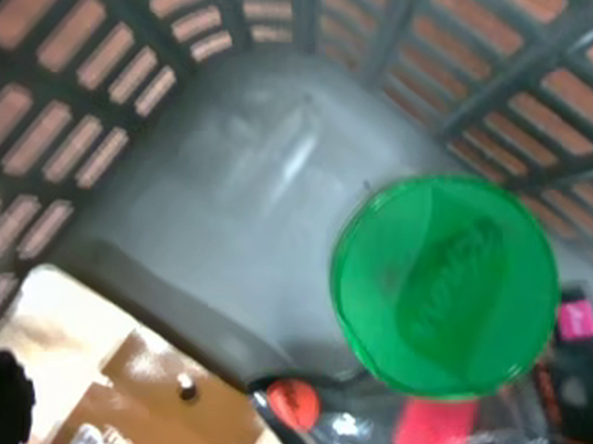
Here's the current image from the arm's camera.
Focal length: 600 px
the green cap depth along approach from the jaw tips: 7.6cm
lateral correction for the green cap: right: 3.5cm
